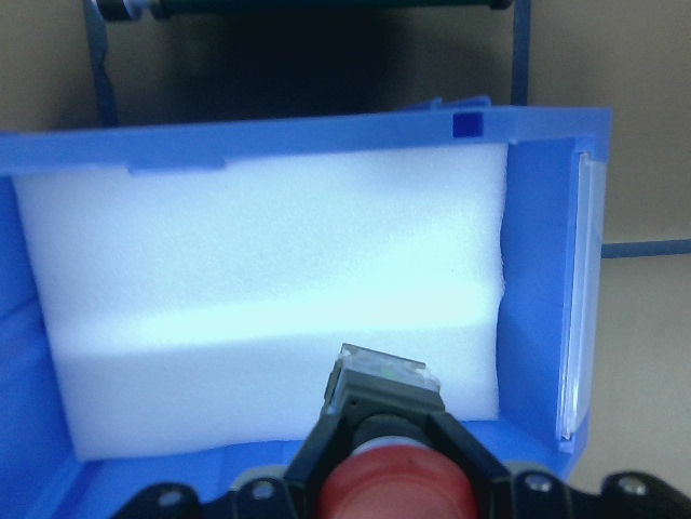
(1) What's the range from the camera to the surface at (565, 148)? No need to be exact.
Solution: 24 cm
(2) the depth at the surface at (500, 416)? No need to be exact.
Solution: 31 cm
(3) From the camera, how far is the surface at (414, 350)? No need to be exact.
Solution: 30 cm
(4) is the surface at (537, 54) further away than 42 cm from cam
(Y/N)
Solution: N
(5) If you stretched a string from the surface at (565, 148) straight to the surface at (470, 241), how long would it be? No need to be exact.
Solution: 7 cm
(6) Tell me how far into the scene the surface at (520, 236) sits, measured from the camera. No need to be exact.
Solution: 28 cm
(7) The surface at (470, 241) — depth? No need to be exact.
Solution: 29 cm
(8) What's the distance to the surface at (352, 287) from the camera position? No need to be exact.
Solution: 29 cm
